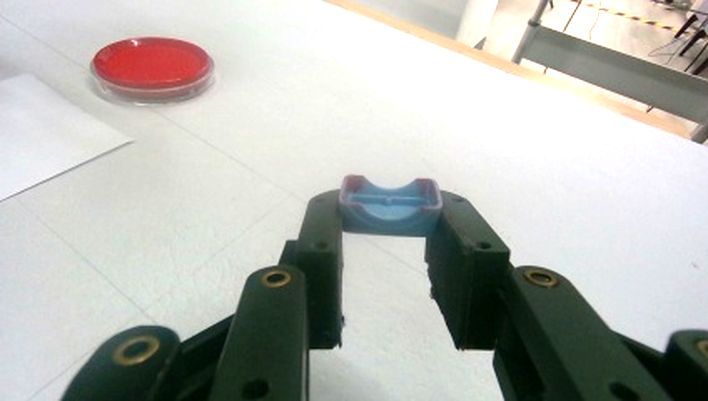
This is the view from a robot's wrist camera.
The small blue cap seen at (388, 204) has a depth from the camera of 3 inches.
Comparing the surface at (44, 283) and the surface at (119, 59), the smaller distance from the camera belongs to the surface at (44, 283).
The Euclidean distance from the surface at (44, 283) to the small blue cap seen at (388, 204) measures 6 inches.
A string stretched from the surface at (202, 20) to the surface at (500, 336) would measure 16 inches.
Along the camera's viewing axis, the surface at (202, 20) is 14 inches out.
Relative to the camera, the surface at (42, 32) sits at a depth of 11 inches.
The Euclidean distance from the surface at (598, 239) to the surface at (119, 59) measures 13 inches.
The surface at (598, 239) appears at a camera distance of 9 inches.
